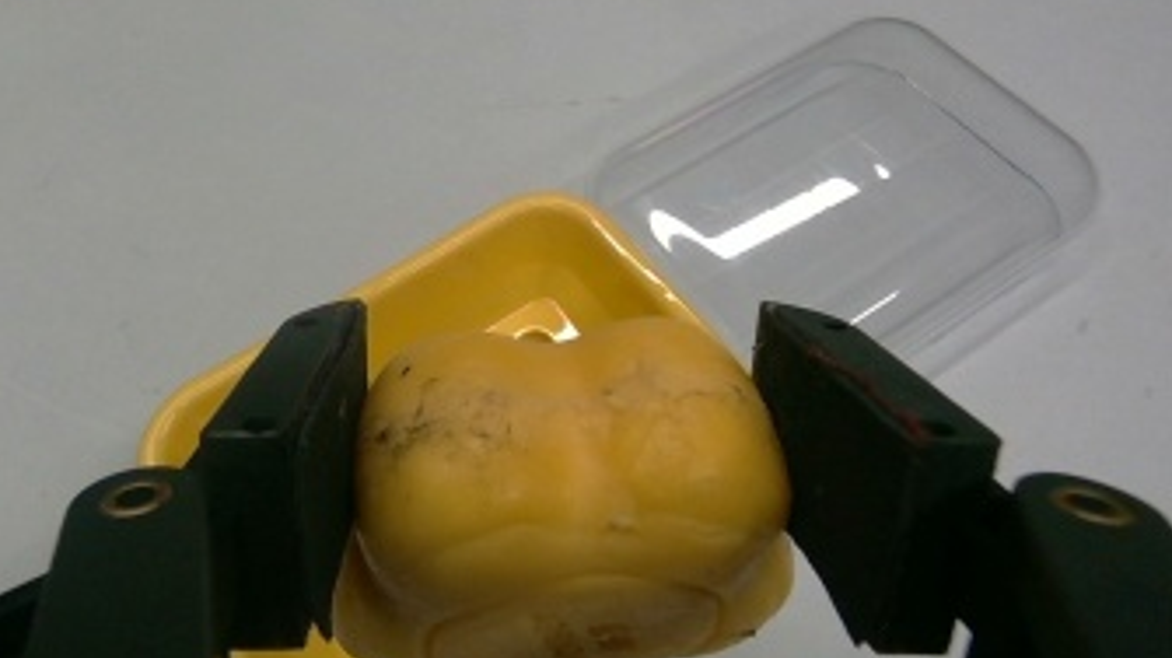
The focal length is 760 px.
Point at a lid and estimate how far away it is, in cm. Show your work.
Pixel: (865, 190)
Opposite edges: (744, 84), (974, 314)
Size in the image = sqrt((974 - 744)^2 + (314 - 84)^2) = 325 px
Real size: about 10.4 cm
Depth = focal length * real size / size in the image = 760 * 10.4 / 325 = 24.3 cm
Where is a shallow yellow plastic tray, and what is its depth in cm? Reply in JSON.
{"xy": [540, 271], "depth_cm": 20.7}
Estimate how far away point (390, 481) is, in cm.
8.1
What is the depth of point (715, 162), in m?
0.244
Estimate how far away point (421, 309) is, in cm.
19.4
